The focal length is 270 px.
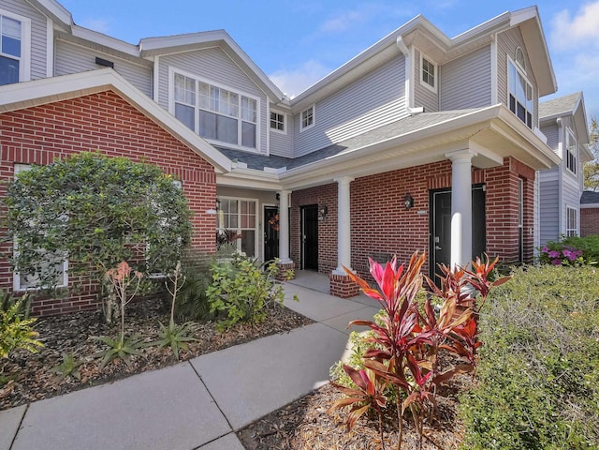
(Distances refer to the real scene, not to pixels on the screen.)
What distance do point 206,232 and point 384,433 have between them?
16.0 ft

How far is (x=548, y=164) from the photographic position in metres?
6.23

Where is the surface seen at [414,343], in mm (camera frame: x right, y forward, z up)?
(776, 1838, -801)

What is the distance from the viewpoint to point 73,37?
649 cm

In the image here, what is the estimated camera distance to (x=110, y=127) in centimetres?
481

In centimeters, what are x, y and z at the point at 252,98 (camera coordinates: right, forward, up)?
(-160, 920, 427)

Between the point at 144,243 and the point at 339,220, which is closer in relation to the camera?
the point at 144,243

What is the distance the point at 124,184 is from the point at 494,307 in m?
4.38

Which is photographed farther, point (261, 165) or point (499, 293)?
point (261, 165)

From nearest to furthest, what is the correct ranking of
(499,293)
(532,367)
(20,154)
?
(532,367)
(499,293)
(20,154)

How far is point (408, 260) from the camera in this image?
6.45 metres

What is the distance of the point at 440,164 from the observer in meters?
5.89

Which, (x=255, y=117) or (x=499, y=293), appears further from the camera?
(x=255, y=117)

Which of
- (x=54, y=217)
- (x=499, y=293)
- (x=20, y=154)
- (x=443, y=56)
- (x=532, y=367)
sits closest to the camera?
(x=532, y=367)

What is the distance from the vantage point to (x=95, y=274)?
3721 millimetres

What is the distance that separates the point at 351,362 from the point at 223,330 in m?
2.14

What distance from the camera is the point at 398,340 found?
1890mm

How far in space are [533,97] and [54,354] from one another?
13.0 metres

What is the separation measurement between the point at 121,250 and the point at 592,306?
191 inches

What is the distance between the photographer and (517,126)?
4203mm

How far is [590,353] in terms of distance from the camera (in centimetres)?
145

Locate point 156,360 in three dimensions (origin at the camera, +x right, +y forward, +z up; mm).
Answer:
(-1660, 3158, -1573)

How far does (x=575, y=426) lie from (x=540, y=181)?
11.6 m
